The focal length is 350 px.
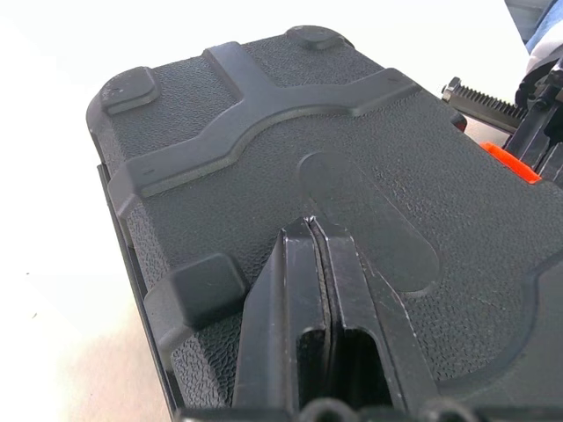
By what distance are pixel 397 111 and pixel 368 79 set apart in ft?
0.072

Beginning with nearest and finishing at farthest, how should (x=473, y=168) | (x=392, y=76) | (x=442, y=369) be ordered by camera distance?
(x=442, y=369), (x=473, y=168), (x=392, y=76)

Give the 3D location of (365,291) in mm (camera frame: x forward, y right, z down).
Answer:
(67, 16, 15)

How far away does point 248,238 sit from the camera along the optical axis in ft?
0.361

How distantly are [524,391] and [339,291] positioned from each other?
0.060 m

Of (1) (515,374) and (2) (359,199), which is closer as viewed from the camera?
(1) (515,374)

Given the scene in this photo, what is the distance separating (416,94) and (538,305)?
10.2 centimetres

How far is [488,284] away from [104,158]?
5.76 inches

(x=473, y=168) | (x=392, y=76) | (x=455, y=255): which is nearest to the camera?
(x=455, y=255)

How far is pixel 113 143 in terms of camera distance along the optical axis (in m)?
0.139

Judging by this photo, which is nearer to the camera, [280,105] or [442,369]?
[442,369]

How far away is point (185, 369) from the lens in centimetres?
9.5

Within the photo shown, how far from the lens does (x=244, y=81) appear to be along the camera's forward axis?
154 mm

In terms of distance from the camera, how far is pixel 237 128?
0.449ft

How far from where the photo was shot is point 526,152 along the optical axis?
5.74 inches

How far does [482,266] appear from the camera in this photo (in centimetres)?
10.7

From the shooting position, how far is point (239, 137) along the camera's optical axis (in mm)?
134

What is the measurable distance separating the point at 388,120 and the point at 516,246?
0.068 meters

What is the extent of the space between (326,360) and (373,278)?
19 millimetres

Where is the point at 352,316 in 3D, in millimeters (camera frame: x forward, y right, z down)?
(62, 13, 18)

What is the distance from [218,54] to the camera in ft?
0.564

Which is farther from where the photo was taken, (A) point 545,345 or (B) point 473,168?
(B) point 473,168

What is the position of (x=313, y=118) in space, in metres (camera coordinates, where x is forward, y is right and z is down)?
(0.145, 0.014, -0.039)
